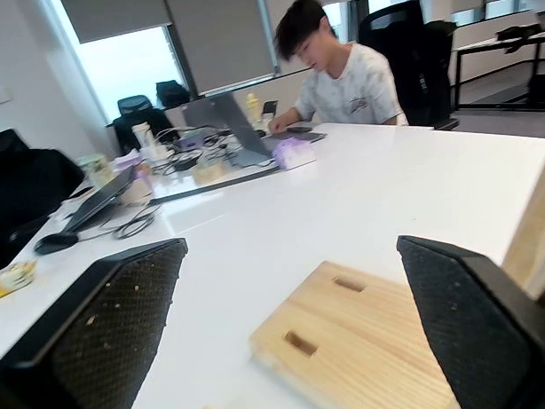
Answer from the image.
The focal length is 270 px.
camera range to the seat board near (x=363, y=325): 0.235 m.
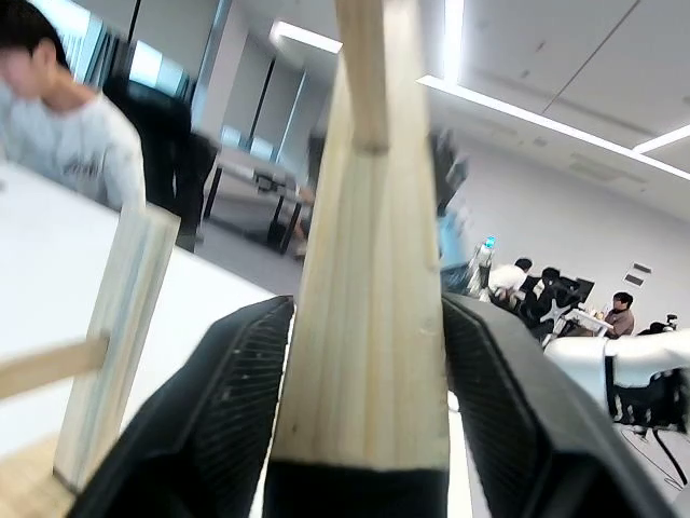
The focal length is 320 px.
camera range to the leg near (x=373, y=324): 0.088 m.
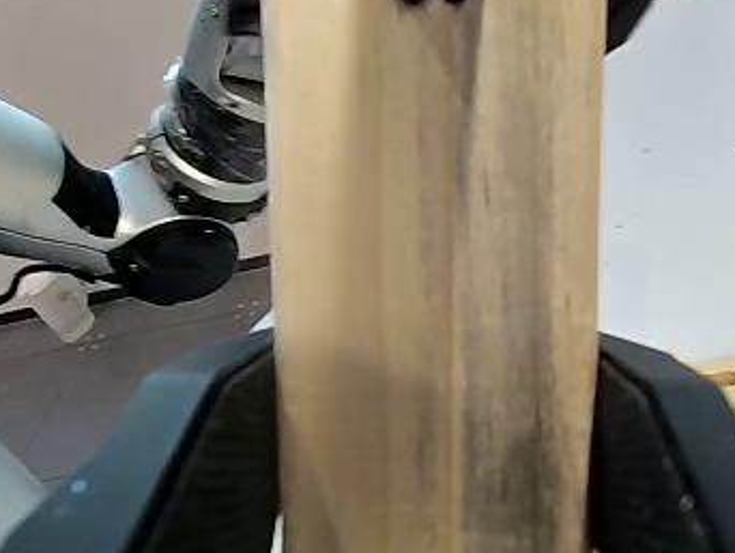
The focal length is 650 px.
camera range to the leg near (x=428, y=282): 0.082 m.
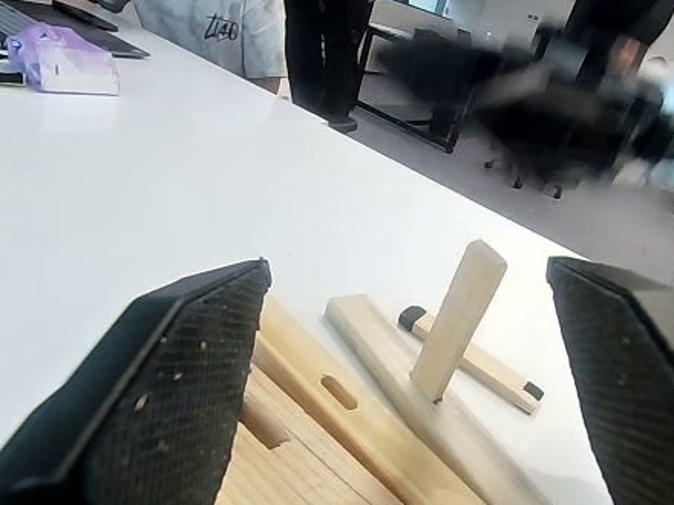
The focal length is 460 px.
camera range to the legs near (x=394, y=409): 0.311 m.
